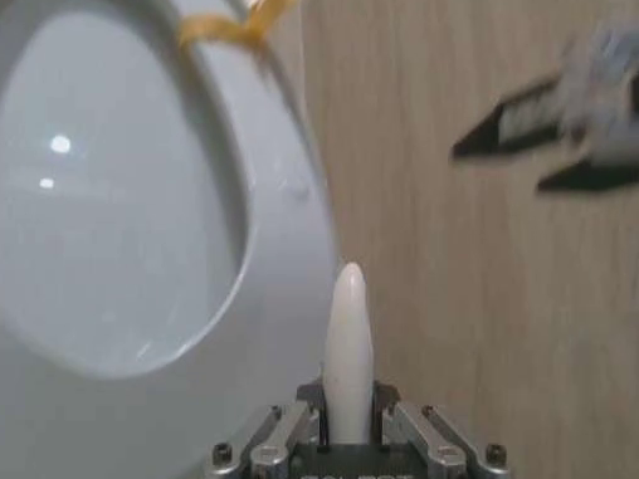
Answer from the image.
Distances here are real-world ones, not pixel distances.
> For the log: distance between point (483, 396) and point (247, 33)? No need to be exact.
Around 0.47 m
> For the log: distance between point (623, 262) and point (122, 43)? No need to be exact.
Around 0.57 m
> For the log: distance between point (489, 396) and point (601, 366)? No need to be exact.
Around 0.15 m
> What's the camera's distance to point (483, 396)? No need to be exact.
Around 0.57 m
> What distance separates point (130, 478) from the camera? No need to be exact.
Around 0.26 m
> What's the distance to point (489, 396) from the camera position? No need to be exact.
Around 0.56 m
